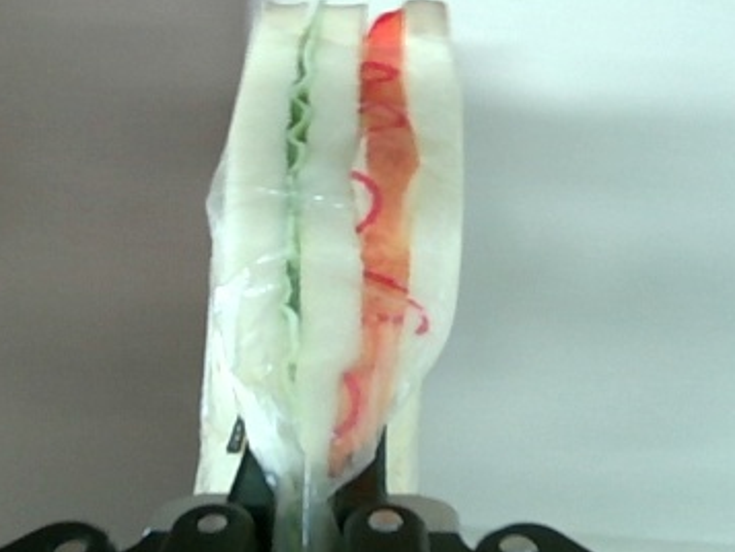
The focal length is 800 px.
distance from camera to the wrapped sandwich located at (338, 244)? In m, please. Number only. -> 0.14
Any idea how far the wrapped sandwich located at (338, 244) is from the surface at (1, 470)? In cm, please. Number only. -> 27
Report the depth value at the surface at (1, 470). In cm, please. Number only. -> 34
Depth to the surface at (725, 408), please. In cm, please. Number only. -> 33
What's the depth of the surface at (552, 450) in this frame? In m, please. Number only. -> 0.34
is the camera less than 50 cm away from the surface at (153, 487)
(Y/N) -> Y
